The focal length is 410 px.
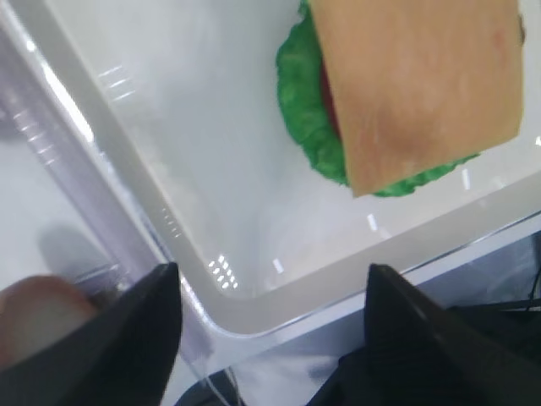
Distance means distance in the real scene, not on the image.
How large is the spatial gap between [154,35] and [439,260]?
0.675 ft

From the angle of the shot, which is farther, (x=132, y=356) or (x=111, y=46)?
(x=111, y=46)

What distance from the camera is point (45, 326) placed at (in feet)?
0.599

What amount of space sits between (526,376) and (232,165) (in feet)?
0.579

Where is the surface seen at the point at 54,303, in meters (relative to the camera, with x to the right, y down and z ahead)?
(-0.100, 0.055, 0.193)

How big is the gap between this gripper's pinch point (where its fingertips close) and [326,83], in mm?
103

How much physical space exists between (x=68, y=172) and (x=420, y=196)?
199mm

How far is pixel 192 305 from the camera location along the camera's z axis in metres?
0.251

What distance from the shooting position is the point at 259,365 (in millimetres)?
450

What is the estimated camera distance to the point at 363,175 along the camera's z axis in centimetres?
18.2

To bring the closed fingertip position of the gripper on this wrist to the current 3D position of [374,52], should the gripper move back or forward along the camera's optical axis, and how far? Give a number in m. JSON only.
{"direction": "forward", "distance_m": 0.042}

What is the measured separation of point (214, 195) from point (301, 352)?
289mm

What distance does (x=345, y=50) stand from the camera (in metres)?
0.161

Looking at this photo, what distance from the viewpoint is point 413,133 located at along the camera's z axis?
179mm

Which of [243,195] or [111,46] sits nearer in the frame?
[111,46]

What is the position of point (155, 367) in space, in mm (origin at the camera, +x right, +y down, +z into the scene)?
(-27, 43, 98)

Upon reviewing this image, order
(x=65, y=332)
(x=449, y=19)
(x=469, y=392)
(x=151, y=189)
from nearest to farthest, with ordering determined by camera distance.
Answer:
1. (x=469, y=392)
2. (x=449, y=19)
3. (x=65, y=332)
4. (x=151, y=189)

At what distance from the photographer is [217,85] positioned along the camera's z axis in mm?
209

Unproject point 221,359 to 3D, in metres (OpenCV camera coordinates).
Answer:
(-0.033, 0.115, 0.273)

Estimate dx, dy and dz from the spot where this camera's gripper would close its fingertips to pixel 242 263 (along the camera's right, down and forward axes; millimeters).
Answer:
(-19, 20, 129)

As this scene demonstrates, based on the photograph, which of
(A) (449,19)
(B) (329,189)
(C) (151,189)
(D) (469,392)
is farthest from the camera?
(B) (329,189)

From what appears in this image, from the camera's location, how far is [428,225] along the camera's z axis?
0.261m

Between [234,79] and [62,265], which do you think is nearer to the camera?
[234,79]

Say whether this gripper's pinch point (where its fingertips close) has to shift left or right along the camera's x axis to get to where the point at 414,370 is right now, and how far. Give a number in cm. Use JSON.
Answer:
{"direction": "right", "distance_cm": 2.8}

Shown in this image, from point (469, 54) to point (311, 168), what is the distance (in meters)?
0.096

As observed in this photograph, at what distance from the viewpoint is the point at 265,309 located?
25.3 cm

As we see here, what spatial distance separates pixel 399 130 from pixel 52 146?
0.534ft
